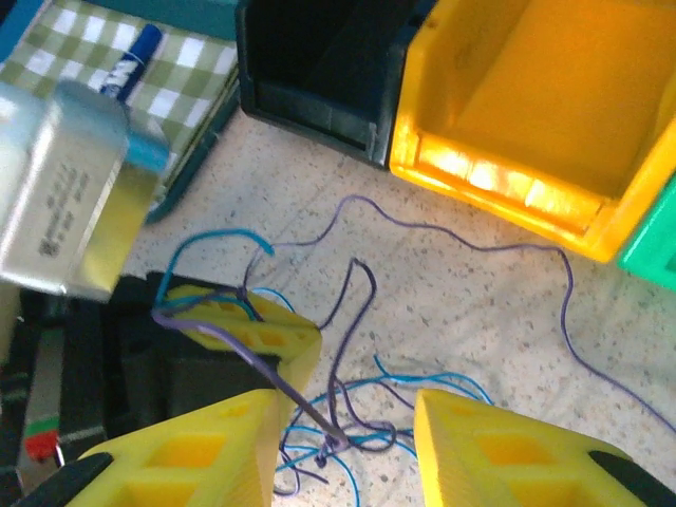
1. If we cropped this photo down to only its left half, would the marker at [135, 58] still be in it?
yes
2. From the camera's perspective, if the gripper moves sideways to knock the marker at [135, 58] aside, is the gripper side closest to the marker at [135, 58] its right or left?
left
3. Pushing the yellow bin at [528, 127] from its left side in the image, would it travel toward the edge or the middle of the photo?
the edge
